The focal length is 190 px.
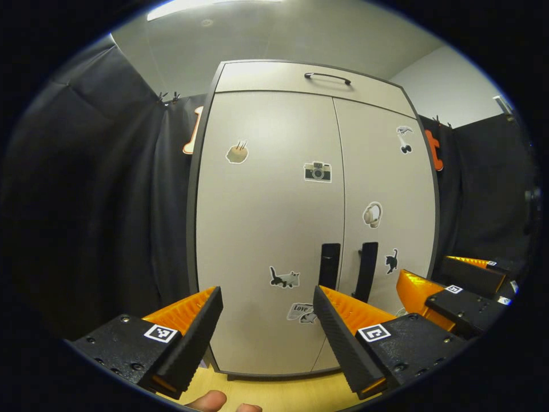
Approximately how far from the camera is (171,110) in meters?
0.713

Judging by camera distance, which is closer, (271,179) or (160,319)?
(160,319)

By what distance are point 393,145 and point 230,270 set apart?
1.318ft

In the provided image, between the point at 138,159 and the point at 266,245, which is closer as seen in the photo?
the point at 266,245

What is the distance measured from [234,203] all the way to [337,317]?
0.232 meters

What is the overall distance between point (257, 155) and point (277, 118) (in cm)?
9.1

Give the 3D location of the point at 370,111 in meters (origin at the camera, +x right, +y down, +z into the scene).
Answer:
(0.204, -0.225, 0.296)

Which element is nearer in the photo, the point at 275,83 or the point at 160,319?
the point at 160,319

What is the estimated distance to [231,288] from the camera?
27.0 cm

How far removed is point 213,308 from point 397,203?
0.336 meters

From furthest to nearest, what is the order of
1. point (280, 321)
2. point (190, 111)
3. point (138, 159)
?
point (190, 111), point (138, 159), point (280, 321)

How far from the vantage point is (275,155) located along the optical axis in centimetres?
28.9

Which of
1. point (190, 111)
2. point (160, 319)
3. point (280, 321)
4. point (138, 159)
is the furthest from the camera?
point (190, 111)

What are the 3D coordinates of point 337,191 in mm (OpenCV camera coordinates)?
(104, -26, 288)

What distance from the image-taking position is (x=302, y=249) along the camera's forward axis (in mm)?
280

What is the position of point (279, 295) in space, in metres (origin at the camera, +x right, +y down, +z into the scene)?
(0.010, 0.171, 0.274)

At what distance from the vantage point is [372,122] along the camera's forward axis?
29.4 cm

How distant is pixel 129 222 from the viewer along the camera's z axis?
0.527 meters

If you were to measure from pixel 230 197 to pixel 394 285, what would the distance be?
1.201 feet

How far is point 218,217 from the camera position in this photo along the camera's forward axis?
27.6 centimetres

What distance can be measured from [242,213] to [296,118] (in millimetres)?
215

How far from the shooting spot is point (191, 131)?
2.299ft

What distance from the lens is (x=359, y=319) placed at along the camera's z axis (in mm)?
82
